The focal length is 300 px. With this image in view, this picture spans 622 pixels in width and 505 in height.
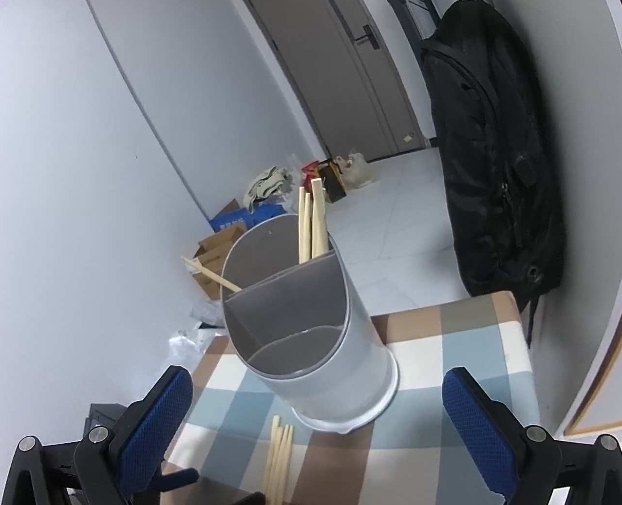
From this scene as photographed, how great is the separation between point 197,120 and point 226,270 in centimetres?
149.6

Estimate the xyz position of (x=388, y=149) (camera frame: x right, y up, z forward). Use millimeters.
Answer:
(634, 860, 2328)

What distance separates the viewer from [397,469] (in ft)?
0.619

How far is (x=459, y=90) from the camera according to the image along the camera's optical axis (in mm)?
249

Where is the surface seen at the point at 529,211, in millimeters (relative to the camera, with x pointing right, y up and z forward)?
(251, 54, 279)

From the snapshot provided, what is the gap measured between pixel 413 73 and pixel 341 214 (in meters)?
1.256

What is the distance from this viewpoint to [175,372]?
0.091 metres

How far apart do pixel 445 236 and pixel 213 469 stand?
1.142 meters

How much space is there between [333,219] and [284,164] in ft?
2.192

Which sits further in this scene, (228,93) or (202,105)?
(228,93)

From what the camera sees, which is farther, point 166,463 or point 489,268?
point 489,268

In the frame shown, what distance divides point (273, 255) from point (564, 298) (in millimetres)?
417

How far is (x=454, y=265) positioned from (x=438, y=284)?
0.347 ft

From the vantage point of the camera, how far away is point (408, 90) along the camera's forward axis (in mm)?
1951

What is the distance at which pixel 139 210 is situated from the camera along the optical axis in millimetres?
1088

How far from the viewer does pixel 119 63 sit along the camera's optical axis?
3.309ft

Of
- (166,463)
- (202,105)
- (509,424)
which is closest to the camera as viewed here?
(509,424)

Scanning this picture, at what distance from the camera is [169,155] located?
1259 mm

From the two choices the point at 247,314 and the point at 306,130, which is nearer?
the point at 247,314

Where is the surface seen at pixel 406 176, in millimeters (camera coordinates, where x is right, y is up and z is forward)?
(615, 507, 1847)

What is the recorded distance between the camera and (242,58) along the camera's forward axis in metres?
1.865

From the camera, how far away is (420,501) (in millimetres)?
156

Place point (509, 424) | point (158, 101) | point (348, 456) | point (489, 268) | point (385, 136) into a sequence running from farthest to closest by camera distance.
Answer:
point (385, 136) > point (158, 101) > point (489, 268) > point (348, 456) > point (509, 424)
